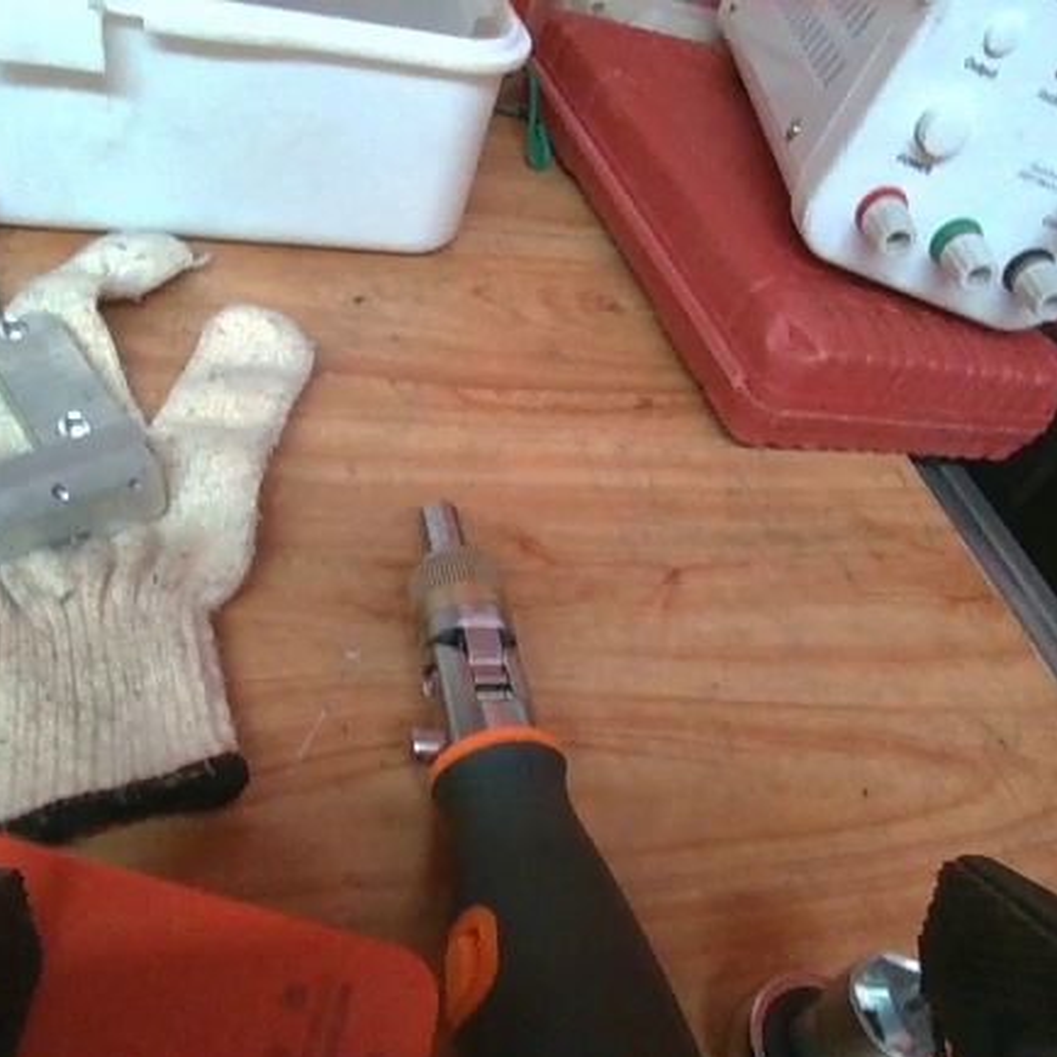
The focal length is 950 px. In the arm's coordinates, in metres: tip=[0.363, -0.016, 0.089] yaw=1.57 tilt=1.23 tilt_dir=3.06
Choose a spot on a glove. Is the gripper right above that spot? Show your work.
Glove: pixel (40, 670)
Where the gripper would land: (437, 983)
Error right in the image ≈ -0.071 m
Error up in the image ≈ 0.068 m
Image right, in the arm's axes = (cos(yaw), sin(yaw)) = (cos(1.57), sin(1.57)) = (0.001, 1.000)
Image up, in the arm's axes = (-sin(yaw), cos(yaw)) = (-1.000, 0.001)
Move = error right × image right + error up × image up = -0.071 × (0.001, 1.000) + 0.068 × (-1.000, 0.001) = (-0.068, -0.071) m
Target = tip + move = (0.363, -0.016) + (-0.068, -0.071) = (0.295, -0.087) m
Length of the move = √((-0.068)² + (-0.071)²) = 0.098 m
Lined up (within 0.02 m)? 0.098 ≥ 0.02, so no
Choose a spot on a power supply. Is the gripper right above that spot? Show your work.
Power supply: pixel (990, 122)
Where the gripper would land: (437, 983)
Error right in the image ≈ 0.130 m
Error up in the image ≈ 0.214 m
Image right, in the arm's axes = (cos(yaw), sin(yaw)) = (cos(1.57), sin(1.57)) = (0.001, 1.000)
Image up, in the arm's axes = (-sin(yaw), cos(yaw)) = (-1.000, 0.001)
Move = error right × image right + error up × image up = 0.130 × (0.001, 1.000) + 0.214 × (-1.000, 0.001) = (-0.214, 0.130) m
Target = tip + move = (0.363, -0.016) + (-0.214, 0.130) = (0.149, 0.114) m
Length of the move = √((-0.214)² + 0.130²) = 0.250 m
Lined up (within 0.02 m)? 0.250 ≥ 0.02, so no
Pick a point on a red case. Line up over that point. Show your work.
Red case: pixel (770, 269)
Where the gripper would land: (437, 983)
Error right in the image ≈ 0.093 m
Error up in the image ≈ 0.216 m
Image right, in the arm's axes = (cos(yaw), sin(yaw)) = (cos(1.57), sin(1.57)) = (0.001, 1.000)
Image up, in the arm's axes = (-sin(yaw), cos(yaw)) = (-1.000, 0.001)
Move = error right × image right + error up × image up = 0.093 × (0.001, 1.000) + 0.216 × (-1.000, 0.001) = (-0.216, 0.093) m
Target = tip + move = (0.363, -0.016) + (-0.216, 0.093) = (0.147, 0.077) m
Length of the move = √((-0.216)² + 0.093²) = 0.235 m
Lined up before the move (within 0.02 m)? 0.235 ≥ 0.02, so no
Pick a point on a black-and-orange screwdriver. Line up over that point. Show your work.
Black-and-orange screwdriver: pixel (539, 902)
Where the gripper would land: (437, 983)
Error right in the image ≈ 0.019 m
Error up in the image ≈ 0.022 m
Image right, in the arm's axes = (cos(yaw), sin(yaw)) = (cos(1.57), sin(1.57)) = (0.001, 1.000)
Image up, in the arm's axes = (-sin(yaw), cos(yaw)) = (-1.000, 0.001)
Move = error right × image right + error up × image up = 0.019 × (0.001, 1.000) + 0.022 × (-1.000, 0.001) = (-0.022, 0.019) m
Target = tip + move = (0.363, -0.016) + (-0.022, 0.019) = (0.341, 0.003) m
Length of the move = √((-0.022)² + 0.019²) = 0.029 m
Lined up before the move (within 0.02 m)? 0.029 ≥ 0.02, so no
